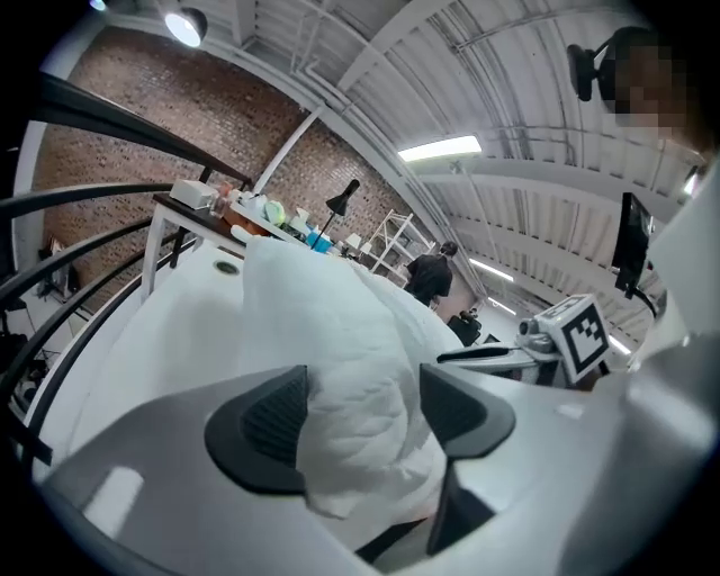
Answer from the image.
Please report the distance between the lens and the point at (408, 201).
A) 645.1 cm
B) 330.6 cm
B
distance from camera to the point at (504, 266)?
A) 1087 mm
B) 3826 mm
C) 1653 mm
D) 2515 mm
B
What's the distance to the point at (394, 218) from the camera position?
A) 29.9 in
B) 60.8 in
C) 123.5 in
C
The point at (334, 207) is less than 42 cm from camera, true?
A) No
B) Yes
A
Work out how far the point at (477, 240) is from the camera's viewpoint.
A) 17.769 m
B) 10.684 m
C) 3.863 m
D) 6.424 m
C
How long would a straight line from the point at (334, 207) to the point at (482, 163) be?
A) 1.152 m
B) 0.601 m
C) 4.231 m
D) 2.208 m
D
